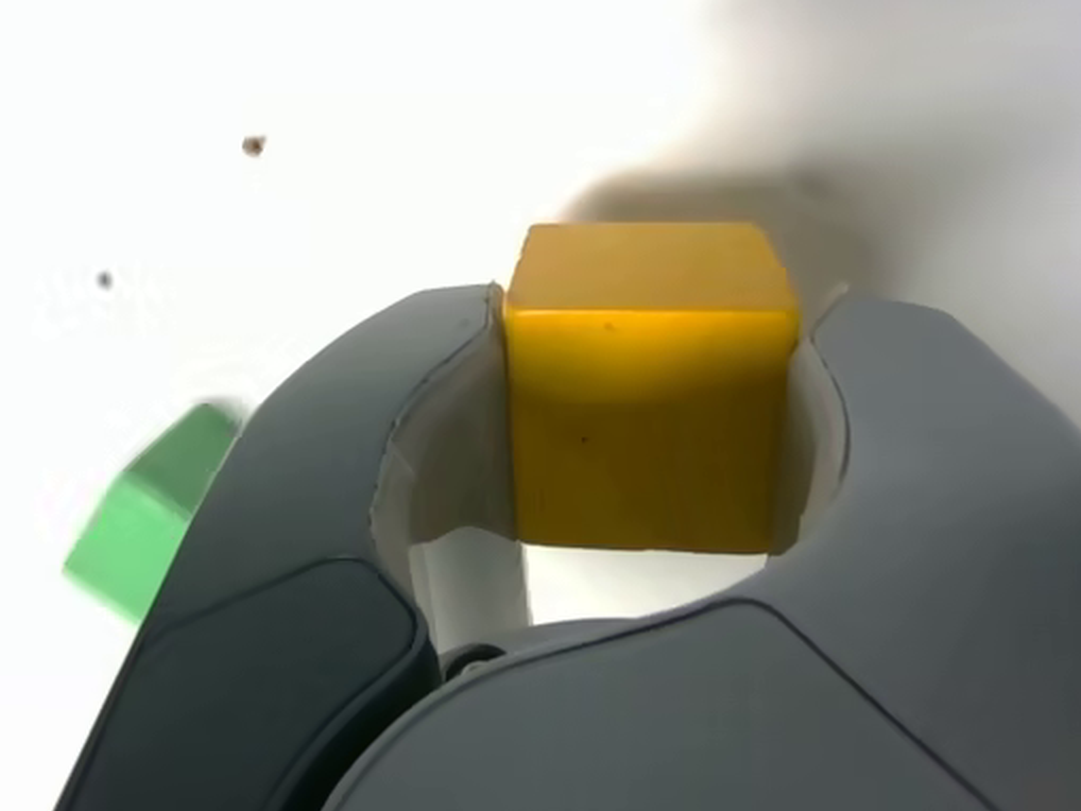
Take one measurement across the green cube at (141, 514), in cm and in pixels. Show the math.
Physical size ≈ 5.2 cm
Opposite edges: (99, 598), (197, 405)
Apparent size = √((197 - 99)² + (598 - 405)²) = 216 px
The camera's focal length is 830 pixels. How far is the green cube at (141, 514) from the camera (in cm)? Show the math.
Distance = focal length × physical size / apparent size = 830 × 5.2 / 216 = 20.0 cm
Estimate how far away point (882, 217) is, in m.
0.18
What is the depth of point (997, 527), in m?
0.07
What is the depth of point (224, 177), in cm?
19.7
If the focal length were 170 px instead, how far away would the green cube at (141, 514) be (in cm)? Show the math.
Distance = focal length × physical size / apparent size = 170 × 5.2 / 216 = 4.1 cm
